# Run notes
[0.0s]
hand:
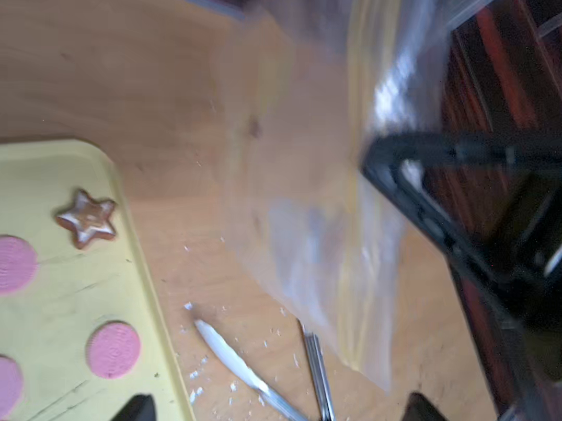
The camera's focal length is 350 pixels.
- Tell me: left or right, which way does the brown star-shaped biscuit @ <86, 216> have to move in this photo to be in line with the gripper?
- Right.
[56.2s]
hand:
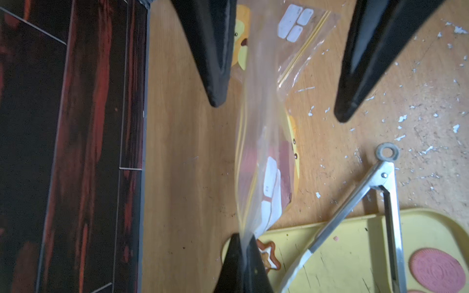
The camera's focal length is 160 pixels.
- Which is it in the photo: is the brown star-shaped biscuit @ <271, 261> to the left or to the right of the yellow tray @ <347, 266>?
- Left.
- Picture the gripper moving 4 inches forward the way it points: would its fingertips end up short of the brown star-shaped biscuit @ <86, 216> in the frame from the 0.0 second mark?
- Yes.
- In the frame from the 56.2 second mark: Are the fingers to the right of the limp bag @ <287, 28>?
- No.
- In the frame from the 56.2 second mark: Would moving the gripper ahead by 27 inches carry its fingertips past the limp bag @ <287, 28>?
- Yes.
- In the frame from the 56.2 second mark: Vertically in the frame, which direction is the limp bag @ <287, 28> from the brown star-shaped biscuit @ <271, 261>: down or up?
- Up.
